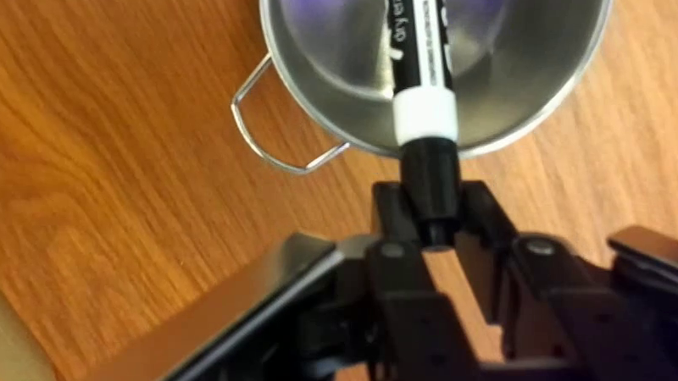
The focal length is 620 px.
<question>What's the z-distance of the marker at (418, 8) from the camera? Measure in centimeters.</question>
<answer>about 17 cm</answer>
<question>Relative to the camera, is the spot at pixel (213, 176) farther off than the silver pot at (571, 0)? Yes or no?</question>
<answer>yes</answer>
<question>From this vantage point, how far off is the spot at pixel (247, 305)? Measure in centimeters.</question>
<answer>about 11 cm</answer>
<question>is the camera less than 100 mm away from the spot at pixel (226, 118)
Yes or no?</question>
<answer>no</answer>
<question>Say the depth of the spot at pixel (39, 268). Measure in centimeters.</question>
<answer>about 27 cm</answer>
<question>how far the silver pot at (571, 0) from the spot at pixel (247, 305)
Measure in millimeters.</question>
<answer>about 138 mm</answer>
